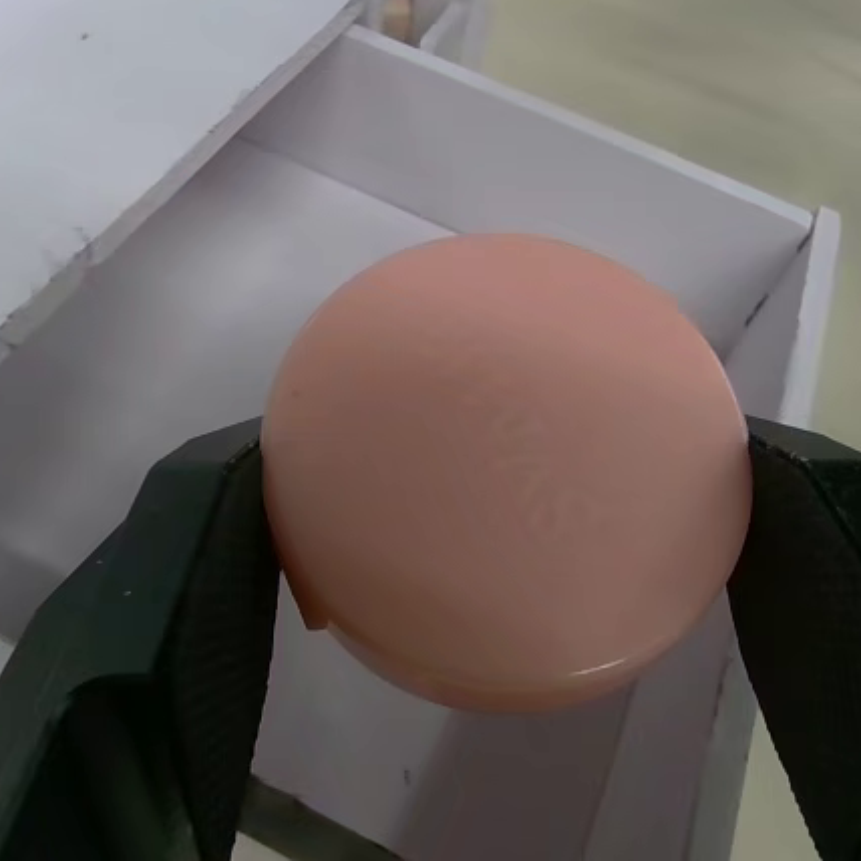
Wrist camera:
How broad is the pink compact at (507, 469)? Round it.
About 2 inches, judging by the image.
